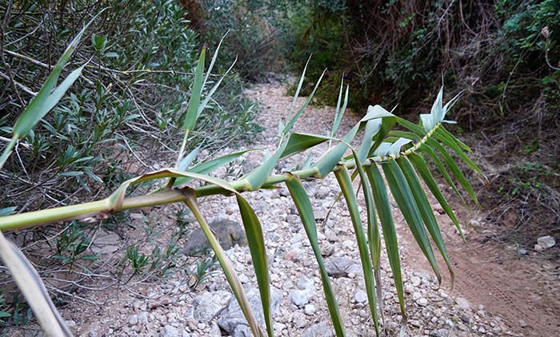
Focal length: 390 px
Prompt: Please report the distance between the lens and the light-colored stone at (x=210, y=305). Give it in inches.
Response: 78.4in

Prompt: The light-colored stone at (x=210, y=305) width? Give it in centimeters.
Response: 13.0cm

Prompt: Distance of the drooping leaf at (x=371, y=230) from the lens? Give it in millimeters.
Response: 838mm

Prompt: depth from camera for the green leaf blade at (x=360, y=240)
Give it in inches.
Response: 28.9in

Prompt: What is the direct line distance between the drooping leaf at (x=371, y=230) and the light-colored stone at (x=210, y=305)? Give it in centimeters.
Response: 139.6cm

